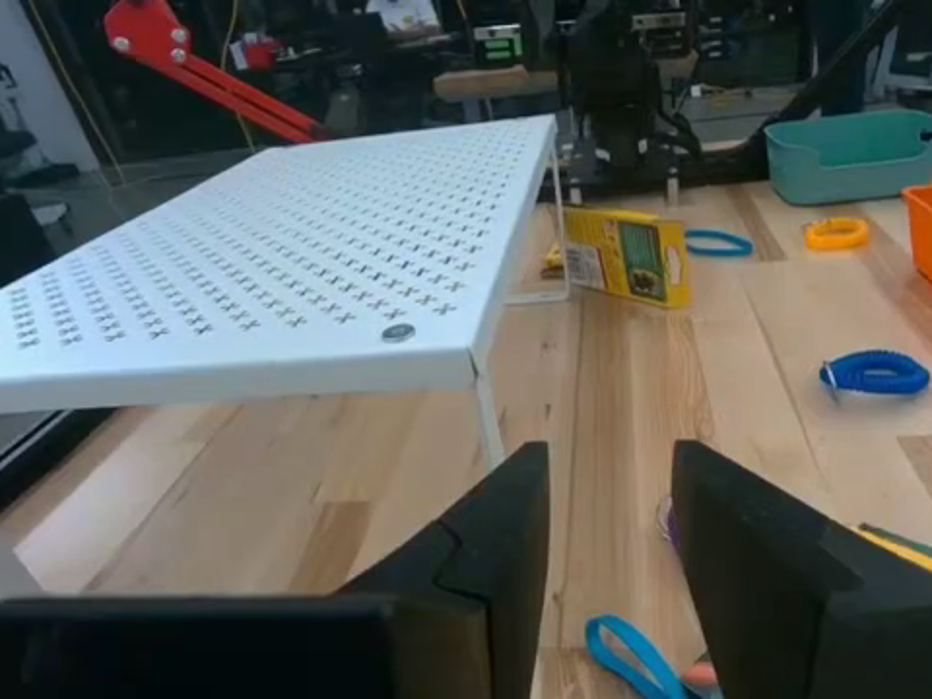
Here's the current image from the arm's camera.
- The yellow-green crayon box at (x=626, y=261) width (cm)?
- 6.5 centimetres.
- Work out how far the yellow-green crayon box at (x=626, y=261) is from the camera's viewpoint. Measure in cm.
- 46.8 centimetres.
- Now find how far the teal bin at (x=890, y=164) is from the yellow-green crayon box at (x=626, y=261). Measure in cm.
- 29.1 centimetres.
